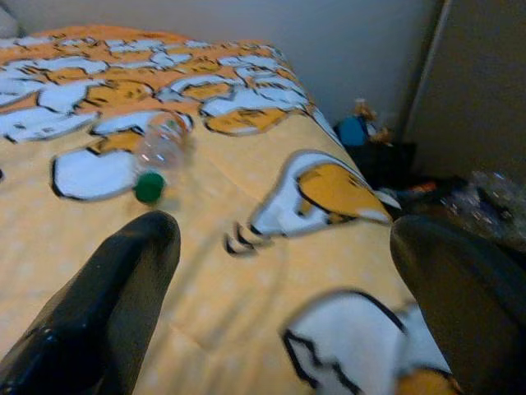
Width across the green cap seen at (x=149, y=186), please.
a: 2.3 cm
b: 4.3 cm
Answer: a
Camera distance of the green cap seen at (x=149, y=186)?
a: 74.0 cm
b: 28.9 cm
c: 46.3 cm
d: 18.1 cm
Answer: b
